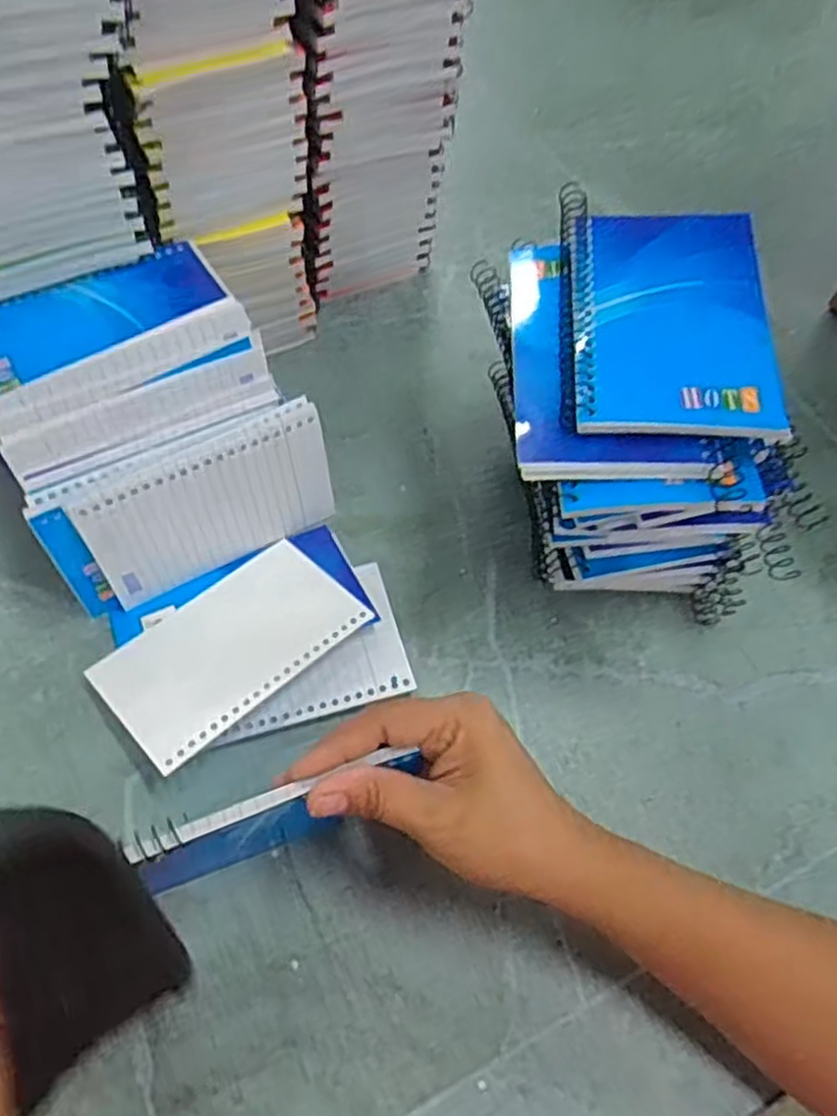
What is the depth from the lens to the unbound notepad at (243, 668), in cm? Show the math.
Opposite edges: (123, 728), (325, 572)
Real span across the view ~ 13.1 cm
Span in the image = sqrt((325 - 123)**2 + (728 - 572)**2) = 255 px
Focal length ~ 760 px
Distance from the camera = focal length * real span / span in the image = 760 * 13.1 / 255 = 39.0 cm
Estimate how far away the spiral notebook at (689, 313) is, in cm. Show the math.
Opposite edges: (680, 214), (680, 434)
Real span across the view ~ 9.6 cm
Span in the image = 434 - 214 = 220 px
Distance from the camera = focal length * real span / span in the image = 760 * 9.6 / 220 = 33.2 cm
